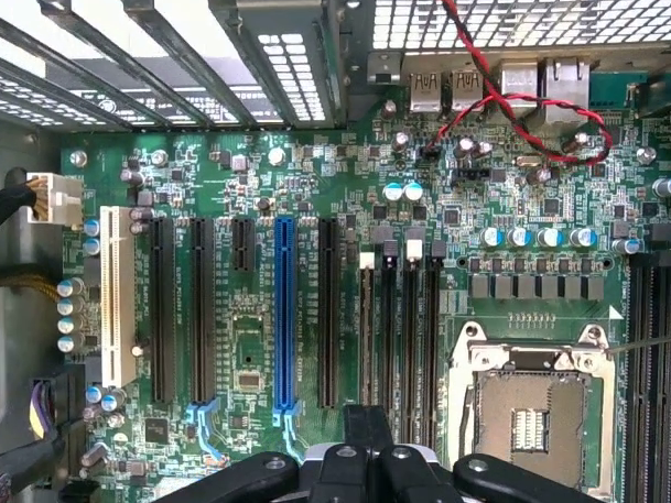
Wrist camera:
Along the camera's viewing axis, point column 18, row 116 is 185 mm out.
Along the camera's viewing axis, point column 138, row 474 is 215 mm out.
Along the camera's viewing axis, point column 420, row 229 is 200 mm out.
